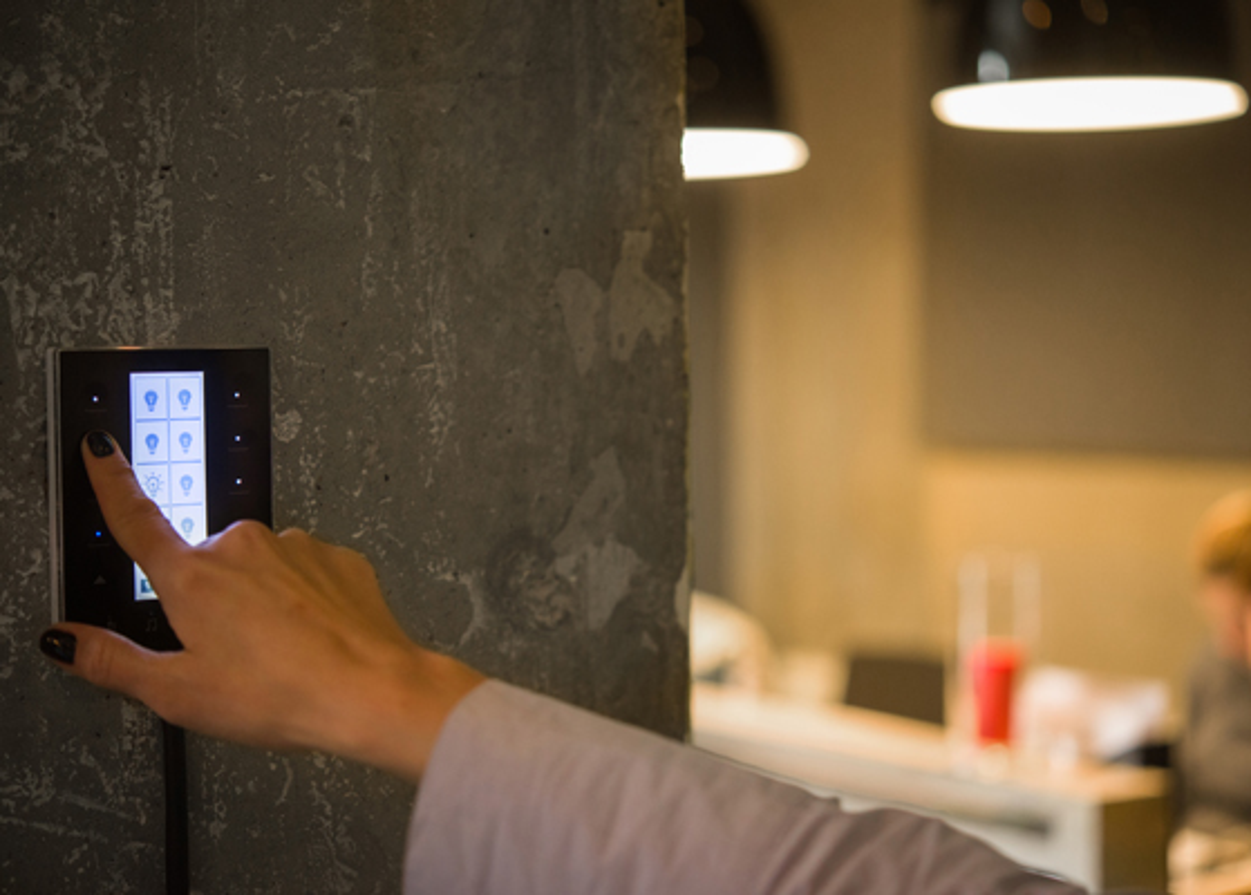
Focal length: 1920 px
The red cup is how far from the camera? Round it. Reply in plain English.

Somewhere near 208 cm.

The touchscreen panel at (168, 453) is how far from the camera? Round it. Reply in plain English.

Somewhere near 76 cm.

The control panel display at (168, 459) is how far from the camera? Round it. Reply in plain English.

Somewhere near 76 cm.

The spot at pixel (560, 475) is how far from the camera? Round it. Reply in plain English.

Somewhere near 91 cm.

